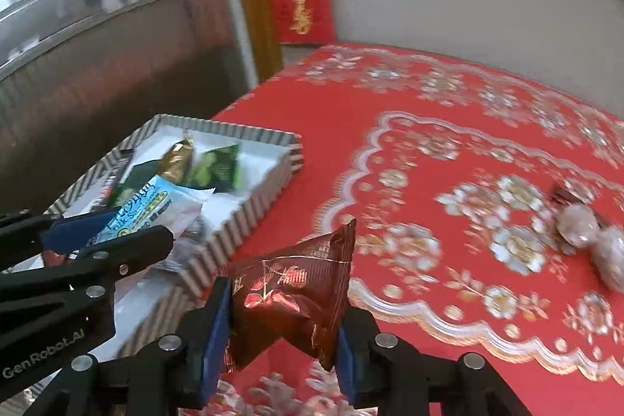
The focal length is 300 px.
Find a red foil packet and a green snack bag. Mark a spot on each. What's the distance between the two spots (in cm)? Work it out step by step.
Red foil packet: at (290, 293), depth ≈ 9.4 cm
Green snack bag: at (216, 171), depth ≈ 28.9 cm
Difference in the image plane ≈ 8.7 cm
Depth difference = 28.9 - 9.4 = 19.5 cm
Distance = √(difference in the image plane² + depth difference²) = √(8.7² + 19.5²) = 21.4 cm
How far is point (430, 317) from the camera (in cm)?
18.1
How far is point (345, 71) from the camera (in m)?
0.495
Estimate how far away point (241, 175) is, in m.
0.318
